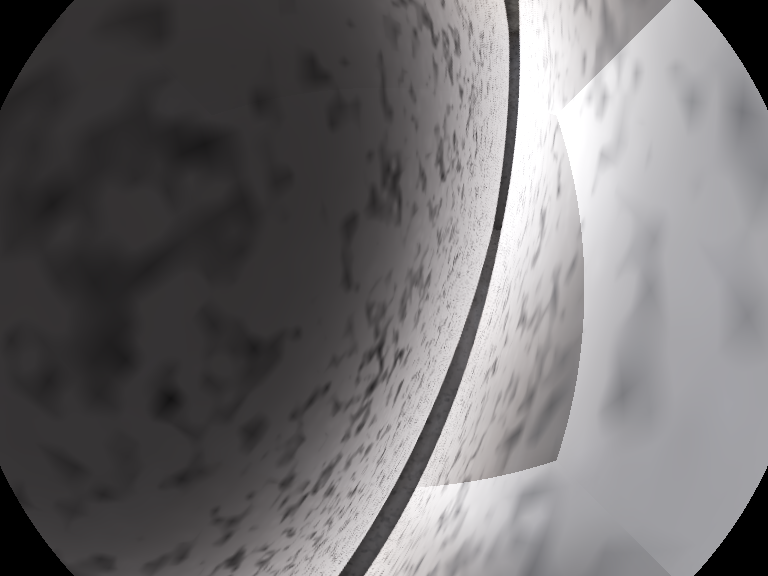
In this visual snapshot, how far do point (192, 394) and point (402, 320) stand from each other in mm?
204

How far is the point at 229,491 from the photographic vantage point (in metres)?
0.077

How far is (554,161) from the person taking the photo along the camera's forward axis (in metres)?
0.132

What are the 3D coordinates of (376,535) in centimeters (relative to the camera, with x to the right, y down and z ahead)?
(-3.4, 111.3, 76.2)

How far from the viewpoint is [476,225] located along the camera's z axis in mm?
712

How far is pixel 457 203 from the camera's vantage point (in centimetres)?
35.7

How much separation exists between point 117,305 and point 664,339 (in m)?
0.106

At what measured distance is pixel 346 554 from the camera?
1.669 feet

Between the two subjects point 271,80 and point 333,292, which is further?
point 333,292

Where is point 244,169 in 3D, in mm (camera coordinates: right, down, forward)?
(-41, -35, 61)

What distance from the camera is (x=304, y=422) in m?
0.128

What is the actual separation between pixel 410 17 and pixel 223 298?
196mm

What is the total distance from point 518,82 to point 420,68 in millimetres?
2430

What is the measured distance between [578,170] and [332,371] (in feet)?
0.544

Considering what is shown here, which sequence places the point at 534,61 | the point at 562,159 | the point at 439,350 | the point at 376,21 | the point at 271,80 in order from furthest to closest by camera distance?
1. the point at 439,350
2. the point at 534,61
3. the point at 562,159
4. the point at 376,21
5. the point at 271,80

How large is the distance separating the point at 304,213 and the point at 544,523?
11.8 cm

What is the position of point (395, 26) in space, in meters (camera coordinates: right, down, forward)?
(0.007, -0.152, 0.092)

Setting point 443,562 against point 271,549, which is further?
point 271,549

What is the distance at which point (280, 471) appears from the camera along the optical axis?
0.372ft

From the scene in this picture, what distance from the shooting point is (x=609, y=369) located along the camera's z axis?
0.117 ft

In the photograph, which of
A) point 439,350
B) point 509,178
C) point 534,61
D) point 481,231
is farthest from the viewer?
point 509,178

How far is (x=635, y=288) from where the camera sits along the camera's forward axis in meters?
0.033

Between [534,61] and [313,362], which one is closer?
[313,362]
